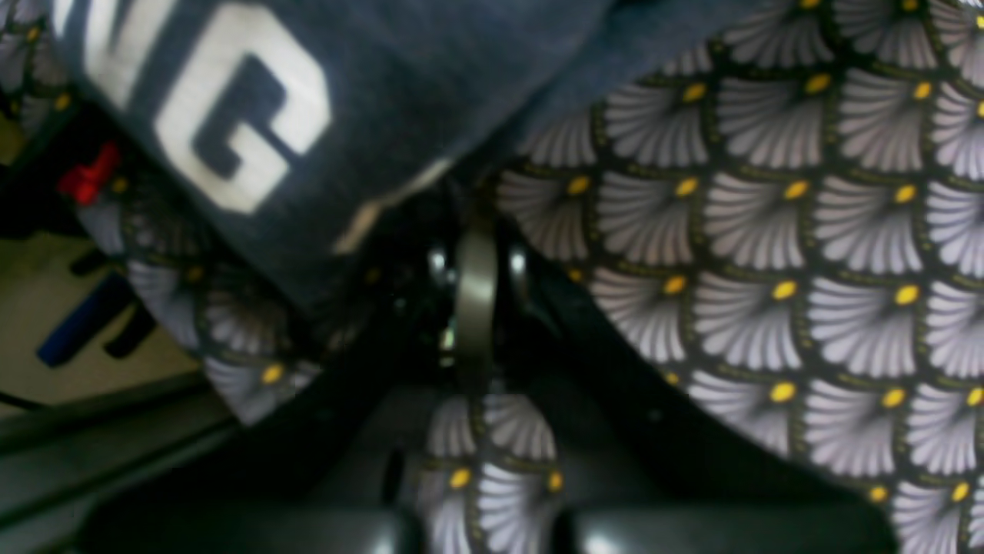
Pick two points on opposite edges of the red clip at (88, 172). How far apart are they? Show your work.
True size: about 2.0 cm
Edges: (72, 198), (109, 141)
Apparent size = sqrt((109 - 72)^2 + (198 - 141)^2) = 68 px
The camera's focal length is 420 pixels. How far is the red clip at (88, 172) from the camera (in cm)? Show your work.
Depth = focal length * true size / apparent size = 420 * 2.0 / 68 = 12.4 cm
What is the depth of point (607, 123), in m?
0.115
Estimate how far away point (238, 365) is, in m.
0.119
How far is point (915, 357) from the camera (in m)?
0.108
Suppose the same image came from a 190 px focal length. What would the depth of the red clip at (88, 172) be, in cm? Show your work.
Depth = focal length * true size / apparent size = 190 * 2.0 / 68 = 5.6 cm
